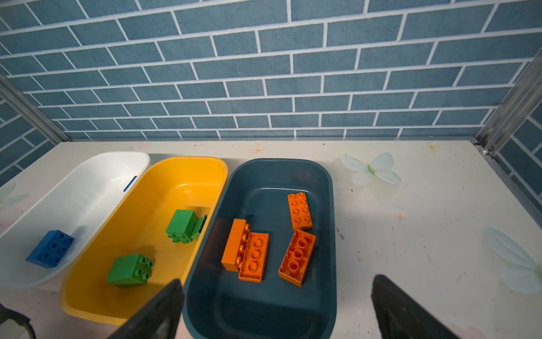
What distance lies between the green brick at (130, 271) and the tips of the gripper? Use centimeters. Answer: 27.3 centimeters.
Is the small four-stud blue brick at (49, 251) further left than the gripper is? Answer: yes
Estimate how far the yellow tub at (183, 182) sits to the left or right of the gripper tips. Use centimeters. Answer: From here, 18.8 centimeters left.
what's the forward distance to the yellow tub at (183, 182) from the fingertips along the gripper's pointing direction
Use centimeters. Answer: Around 29.0 centimeters to go.
For alignment with the orange brick at (292, 270), is a left correction of the hand required? Answer: no
what is distance of the small four-stud blue brick at (49, 251) to the camera
Use centimeters. Answer: It's about 31.2 centimeters away.
